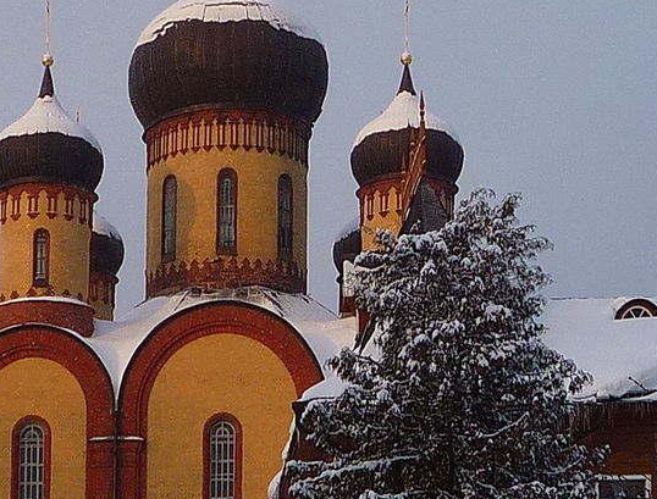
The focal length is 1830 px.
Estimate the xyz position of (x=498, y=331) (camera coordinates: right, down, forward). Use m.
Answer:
(1.76, 0.84, 18.85)

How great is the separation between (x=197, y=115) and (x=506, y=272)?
17225 millimetres

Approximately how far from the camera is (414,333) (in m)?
19.0

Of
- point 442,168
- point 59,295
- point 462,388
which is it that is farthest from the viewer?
point 442,168

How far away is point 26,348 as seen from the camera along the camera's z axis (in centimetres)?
3242

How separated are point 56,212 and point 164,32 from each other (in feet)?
14.1

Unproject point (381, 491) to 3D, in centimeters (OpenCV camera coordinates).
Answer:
(55, 249, 1888)

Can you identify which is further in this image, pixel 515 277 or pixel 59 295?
pixel 59 295

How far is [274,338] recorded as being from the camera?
3248cm

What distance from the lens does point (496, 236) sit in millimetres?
19339

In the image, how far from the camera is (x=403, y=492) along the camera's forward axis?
18.7 m

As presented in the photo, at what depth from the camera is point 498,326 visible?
18818mm

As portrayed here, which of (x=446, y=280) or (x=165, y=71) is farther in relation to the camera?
(x=165, y=71)

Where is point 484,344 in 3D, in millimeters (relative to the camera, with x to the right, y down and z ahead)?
(1594, 976, 18716)

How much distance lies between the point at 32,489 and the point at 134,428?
2092 millimetres

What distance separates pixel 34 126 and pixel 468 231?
54.8 ft

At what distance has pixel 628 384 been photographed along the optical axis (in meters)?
21.3

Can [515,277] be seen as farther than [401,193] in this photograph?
No

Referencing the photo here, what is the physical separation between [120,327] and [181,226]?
2.53 meters

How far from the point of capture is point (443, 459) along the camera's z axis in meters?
18.7

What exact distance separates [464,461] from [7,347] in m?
15.4

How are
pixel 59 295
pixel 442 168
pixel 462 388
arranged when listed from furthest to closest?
pixel 442 168
pixel 59 295
pixel 462 388

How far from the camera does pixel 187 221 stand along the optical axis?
35.2m
